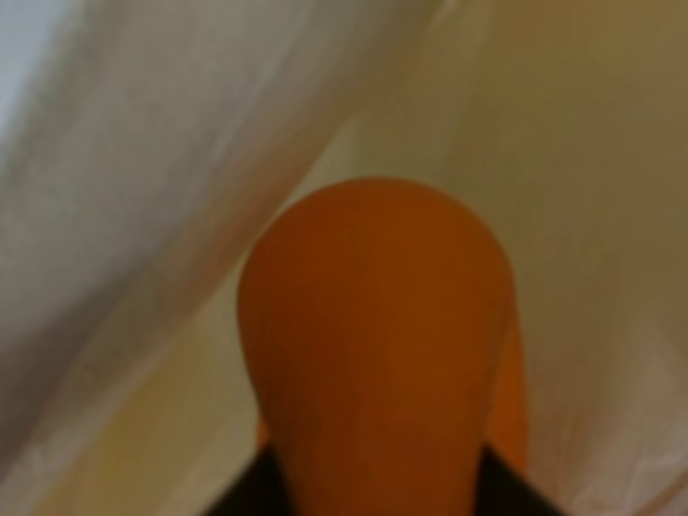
- How far off is point [552, 124] from whoever took this picture in centimetres?
- It's 24.8 cm away.
- How far back from the lens is point [507, 68] in centimetres?
- Maybe 25.5 cm.
- I'd like the distance from the camera to point [610, 22]. In centimetres, please.
- The depth is 24.1 cm.
- So how far away from us is point [638, 55] in this picture in centimetres?
- The depth is 23.8 cm.
- Please tell me the depth of point [631, 84] as seen from the camera. In centimetres, please.
- About 23.8 cm.
